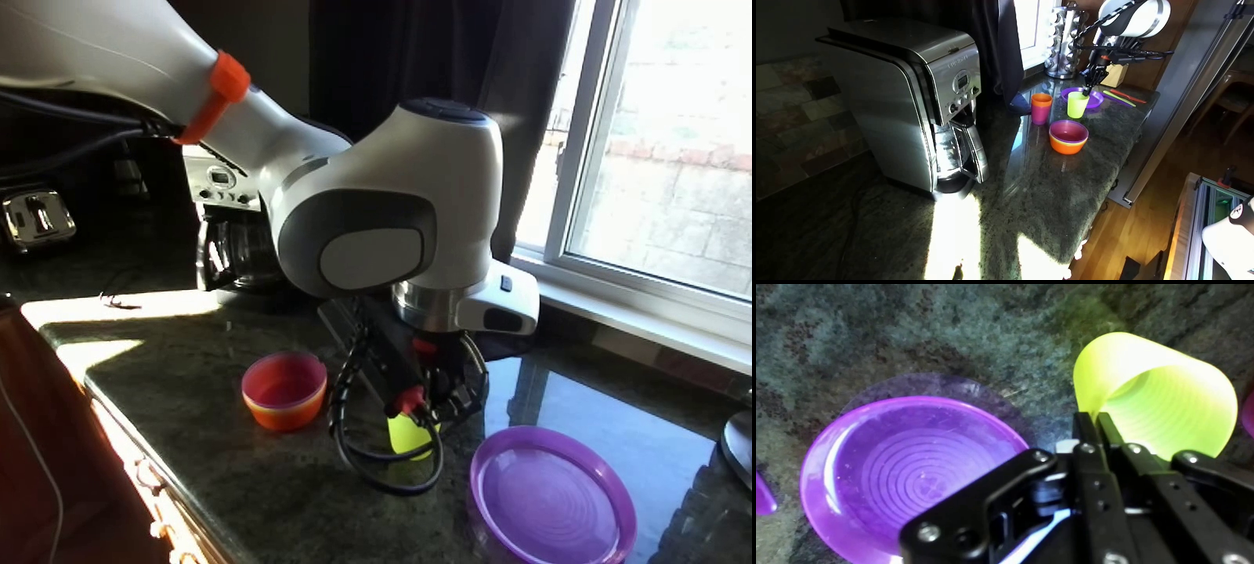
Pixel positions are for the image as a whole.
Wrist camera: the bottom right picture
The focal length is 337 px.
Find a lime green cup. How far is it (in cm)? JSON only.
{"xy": [1169, 413], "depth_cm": 21.1}
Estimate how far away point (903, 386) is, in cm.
24.5
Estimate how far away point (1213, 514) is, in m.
0.085
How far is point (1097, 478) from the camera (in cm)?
10.1
